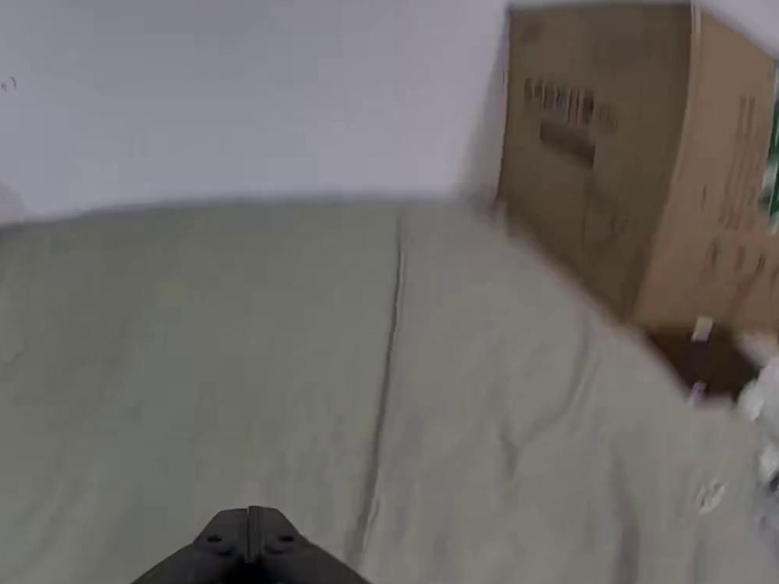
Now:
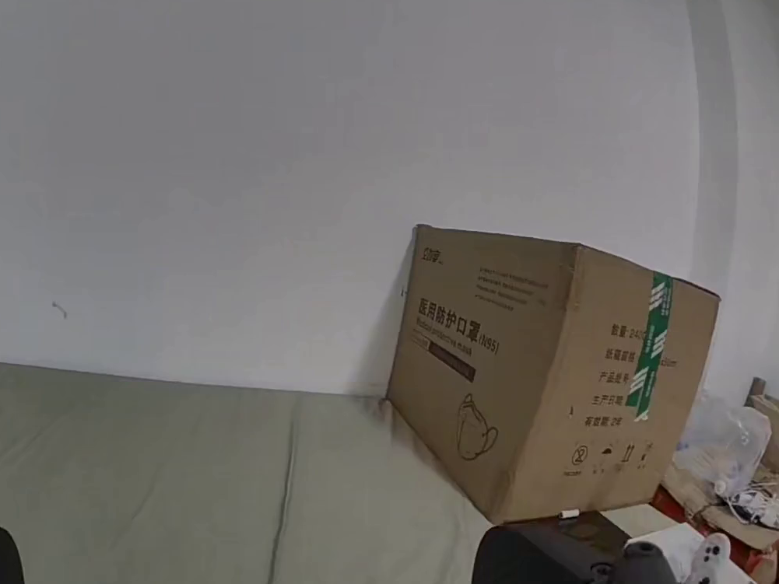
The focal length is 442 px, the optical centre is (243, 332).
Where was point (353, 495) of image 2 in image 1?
[472, 292]
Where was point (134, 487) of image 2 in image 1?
[232, 300]
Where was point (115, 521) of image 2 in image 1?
[213, 335]
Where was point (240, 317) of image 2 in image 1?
[328, 119]
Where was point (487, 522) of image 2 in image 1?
[620, 322]
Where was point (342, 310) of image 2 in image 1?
[439, 101]
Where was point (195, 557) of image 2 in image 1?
[302, 363]
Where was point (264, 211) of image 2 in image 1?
[335, 3]
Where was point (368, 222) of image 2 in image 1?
[453, 4]
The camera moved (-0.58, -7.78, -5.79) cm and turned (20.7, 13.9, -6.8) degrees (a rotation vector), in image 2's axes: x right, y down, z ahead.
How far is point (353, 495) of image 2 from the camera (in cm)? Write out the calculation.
Same point in image 1: (472, 292)
Lens distortion: too large to triangulate
Estimated depth ≈ 72.6 cm
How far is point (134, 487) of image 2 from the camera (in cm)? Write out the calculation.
Same point in image 1: (232, 300)
Lens distortion: too large to triangulate
Estimated depth ≈ 67.9 cm
